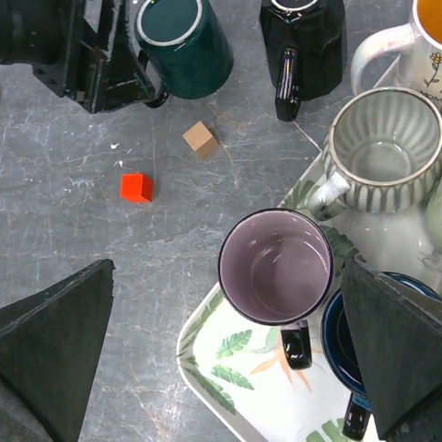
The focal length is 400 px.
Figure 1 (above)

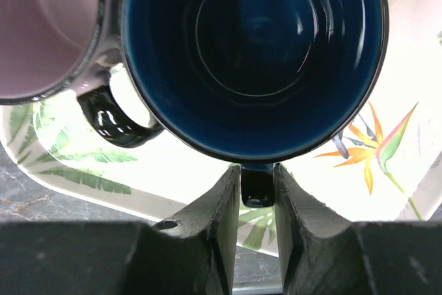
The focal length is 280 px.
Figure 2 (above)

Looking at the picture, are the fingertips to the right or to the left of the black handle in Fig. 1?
left

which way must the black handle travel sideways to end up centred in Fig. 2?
right

